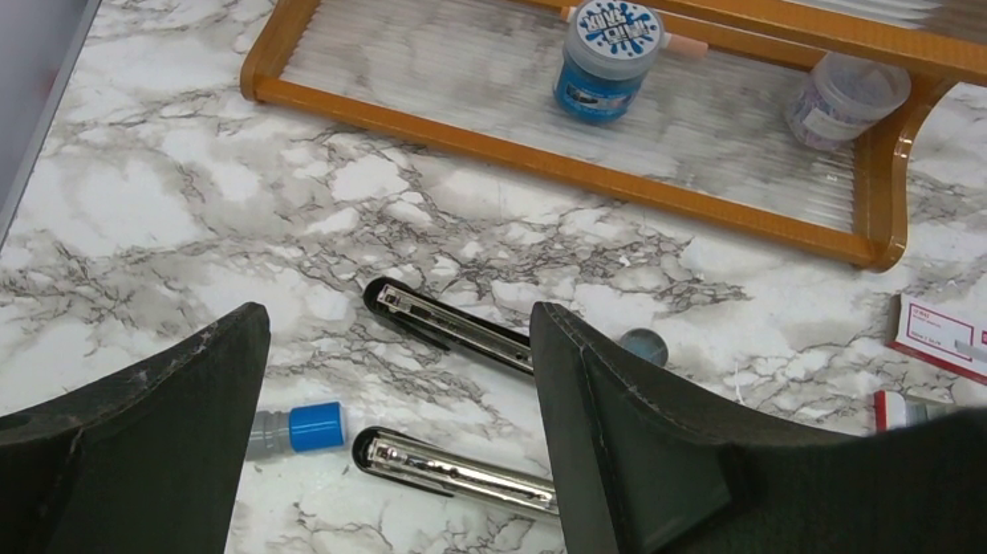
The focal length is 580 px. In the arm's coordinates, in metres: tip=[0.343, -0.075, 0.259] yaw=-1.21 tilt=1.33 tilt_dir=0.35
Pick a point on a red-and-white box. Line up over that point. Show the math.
Red-and-white box: pixel (942, 338)
Going straight down, the gripper lands at: (408, 435)
Offset right in the picture: about 0.362 m
Offset up in the picture: about 0.060 m
Picture right, in the arm's axes = (cos(yaw), sin(yaw)) = (cos(-1.21), sin(-1.21)) = (0.353, -0.936)
Picture up, in the arm's axes = (-sin(yaw), cos(yaw)) = (0.936, 0.353)
Move = offset right * picture right + offset up * picture up = 0.362 * (0.353, -0.936) + 0.060 * (0.936, 0.353) = (0.184, -0.318) m
Goal = tip + move = (0.343, -0.075) + (0.184, -0.318) = (0.527, -0.393) m
Length of the move = sqrt(0.184^2 + (-0.318)^2) = 0.367 m
Lined up before moving (within 0.02 m)? 0.367 >= 0.02, so no
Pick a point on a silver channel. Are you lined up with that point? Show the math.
Silver channel: pixel (472, 335)
Going straight down, the gripper lands at: (408, 435)
Offset right in the picture: about 0.041 m
Offset up in the picture: about 0.059 m
Picture right, in the arm's axes = (cos(yaw), sin(yaw)) = (cos(-1.21), sin(-1.21)) = (0.353, -0.936)
Picture up, in the arm's axes = (-sin(yaw), cos(yaw)) = (0.936, 0.353)
Move = offset right * picture right + offset up * picture up = 0.041 * (0.353, -0.936) + 0.059 * (0.936, 0.353) = (0.070, -0.018) m
Goal = tip + move = (0.343, -0.075) + (0.070, -0.018) = (0.413, -0.093) m
Length of the move = sqrt(0.070^2 + (-0.018)^2) = 0.072 m
Lined up (within 0.02 m)? 0.072 >= 0.02, so no
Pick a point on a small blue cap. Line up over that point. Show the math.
Small blue cap: pixel (317, 427)
Going straight down, the gripper lands at: (408, 435)
Offset right in the picture: about -0.055 m
Offset up in the picture: about 0.005 m
Picture right, in the arm's axes = (cos(yaw), sin(yaw)) = (cos(-1.21), sin(-1.21)) = (0.353, -0.936)
Picture up, in the arm's axes = (-sin(yaw), cos(yaw)) = (0.936, 0.353)
Move = offset right * picture right + offset up * picture up = -0.055 * (0.353, -0.936) + 0.005 * (0.936, 0.353) = (-0.015, 0.053) m
Goal = tip + move = (0.343, -0.075) + (-0.015, 0.053) = (0.328, -0.022) m
Length of the move = sqrt((-0.015)^2 + 0.053^2) = 0.055 m
Lined up before moving (within 0.02 m)? 0.055 >= 0.02, so no
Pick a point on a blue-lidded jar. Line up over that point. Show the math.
Blue-lidded jar: pixel (613, 36)
Going straight down, the gripper lands at: (408, 435)
Offset right in the picture: about 0.141 m
Offset up in the picture: about 0.256 m
Picture right, in the arm's axes = (cos(yaw), sin(yaw)) = (cos(-1.21), sin(-1.21)) = (0.353, -0.936)
Picture up, in the arm's axes = (-sin(yaw), cos(yaw)) = (0.936, 0.353)
Move = offset right * picture right + offset up * picture up = 0.141 * (0.353, -0.936) + 0.256 * (0.936, 0.353) = (0.289, -0.042) m
Goal = tip + move = (0.343, -0.075) + (0.289, -0.042) = (0.632, -0.117) m
Length of the move = sqrt(0.289^2 + (-0.042)^2) = 0.292 m
Lined up before moving (within 0.02 m)? 0.292 >= 0.02, so no
